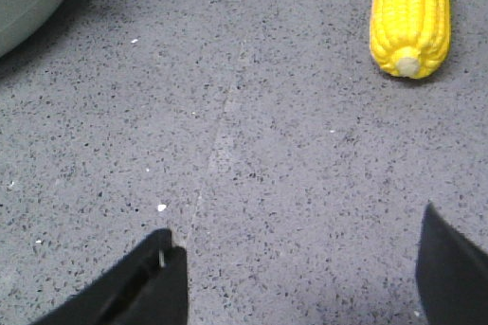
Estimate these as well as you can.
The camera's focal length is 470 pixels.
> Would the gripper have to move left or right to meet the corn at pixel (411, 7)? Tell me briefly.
The lateral correction needed for the corn at pixel (411, 7) is to the right.
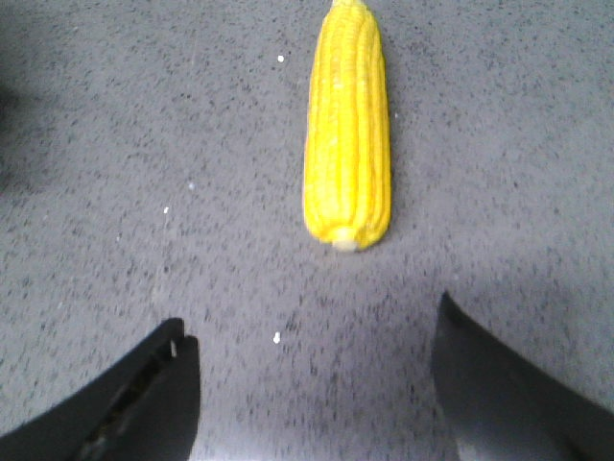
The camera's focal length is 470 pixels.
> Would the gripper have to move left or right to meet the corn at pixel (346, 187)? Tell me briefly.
The lateral correction needed for the corn at pixel (346, 187) is to the right.
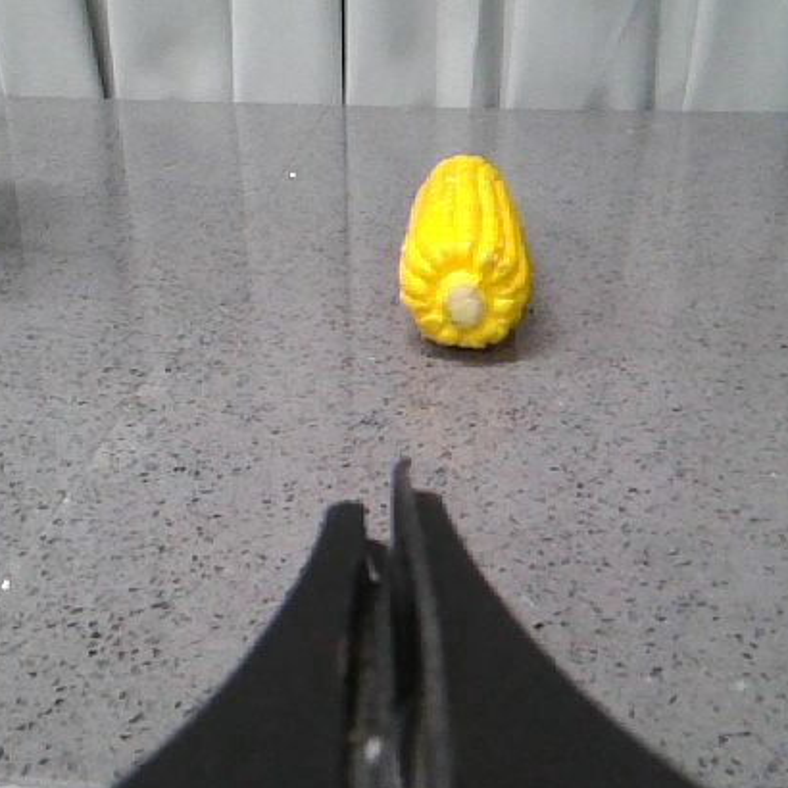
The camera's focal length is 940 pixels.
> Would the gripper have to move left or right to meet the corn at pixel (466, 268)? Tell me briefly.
The lateral correction needed for the corn at pixel (466, 268) is to the right.
